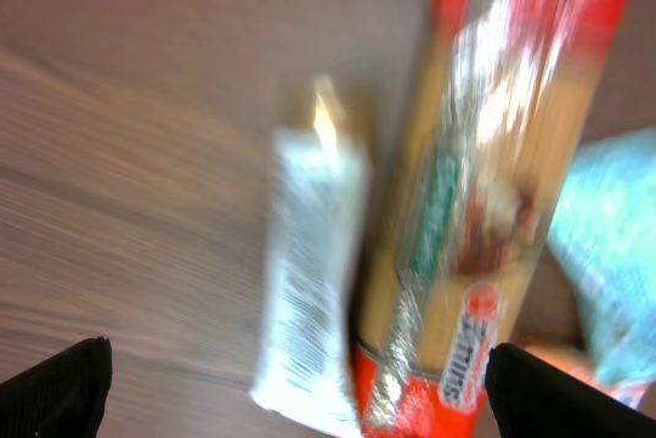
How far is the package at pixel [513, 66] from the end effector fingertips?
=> I estimate 15.0cm.
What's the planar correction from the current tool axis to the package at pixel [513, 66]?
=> Shift 8.9cm to the right and 6.0cm up.
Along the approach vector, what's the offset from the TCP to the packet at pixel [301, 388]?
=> About 10.6cm along the axis.
